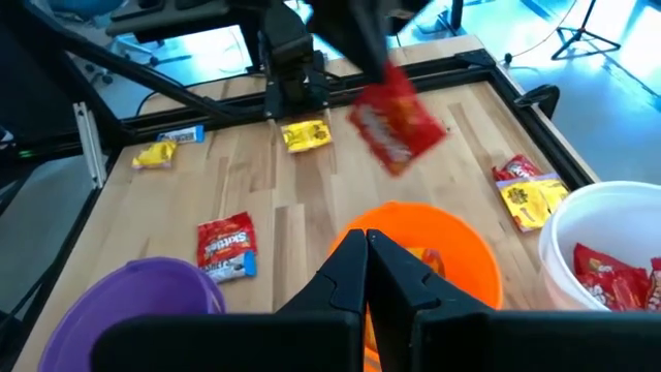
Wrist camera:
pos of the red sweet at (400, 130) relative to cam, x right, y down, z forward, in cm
(4.8, -4.2, 25.5)
